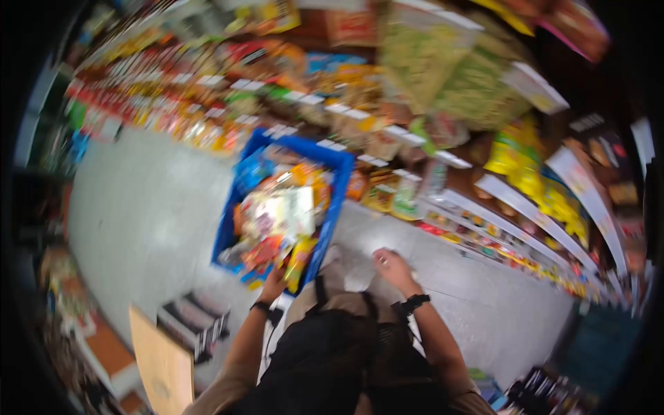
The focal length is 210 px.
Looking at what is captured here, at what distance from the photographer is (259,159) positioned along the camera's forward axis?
0.809 metres

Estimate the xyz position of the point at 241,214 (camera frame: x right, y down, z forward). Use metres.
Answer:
(-0.389, 0.010, 0.817)

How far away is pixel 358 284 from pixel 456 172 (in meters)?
1.141

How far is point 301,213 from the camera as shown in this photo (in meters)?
0.775

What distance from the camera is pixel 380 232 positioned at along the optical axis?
1576 millimetres

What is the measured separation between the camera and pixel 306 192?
77.5 cm

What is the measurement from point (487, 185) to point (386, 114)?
0.394m

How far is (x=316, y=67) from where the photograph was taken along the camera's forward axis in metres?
0.516

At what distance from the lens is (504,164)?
30.7 centimetres

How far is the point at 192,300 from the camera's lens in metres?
1.421

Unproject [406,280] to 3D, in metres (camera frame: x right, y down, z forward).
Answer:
(0.196, 0.191, 0.548)

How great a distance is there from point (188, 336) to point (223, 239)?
0.901 m

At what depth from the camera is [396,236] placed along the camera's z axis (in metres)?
1.511

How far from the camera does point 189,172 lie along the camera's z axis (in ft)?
4.970

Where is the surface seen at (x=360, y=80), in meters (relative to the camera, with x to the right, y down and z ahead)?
(0.069, -0.376, 0.522)

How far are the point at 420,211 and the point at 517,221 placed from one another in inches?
20.36

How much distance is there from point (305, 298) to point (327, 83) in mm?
670
